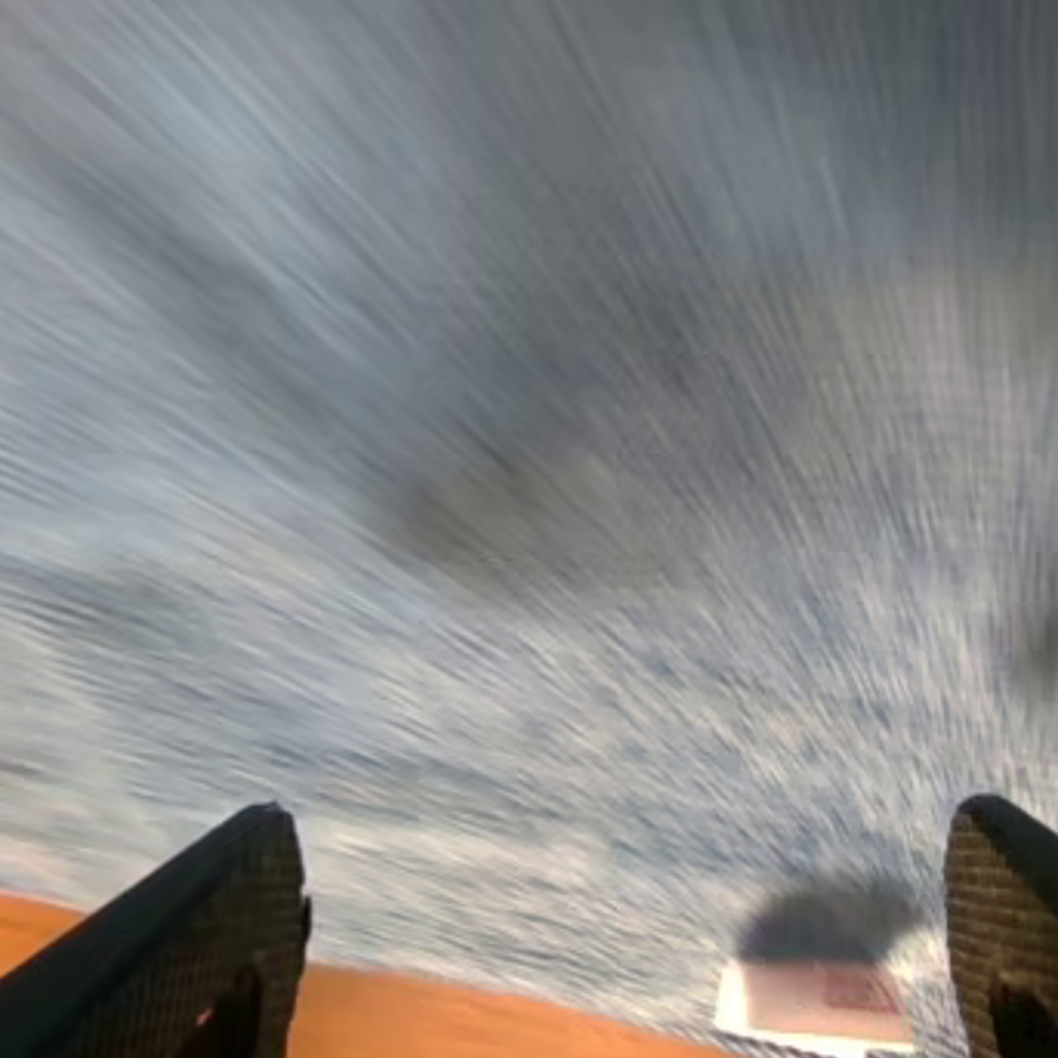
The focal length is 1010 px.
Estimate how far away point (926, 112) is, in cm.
8.0
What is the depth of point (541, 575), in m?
0.115
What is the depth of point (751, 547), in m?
0.107
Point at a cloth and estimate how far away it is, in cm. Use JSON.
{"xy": [612, 421], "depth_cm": 10.2}
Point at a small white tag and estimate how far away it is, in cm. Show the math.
Pixel: (812, 1007)
Endpoints: (717, 1011), (899, 1011)
Size in pixels = 899 - 717 = 182 px
Actual size ~ 2.8 cm
Depth = focal length * actual size / size in pixels = 1010 * 2.8 / 182 = 15.5 cm
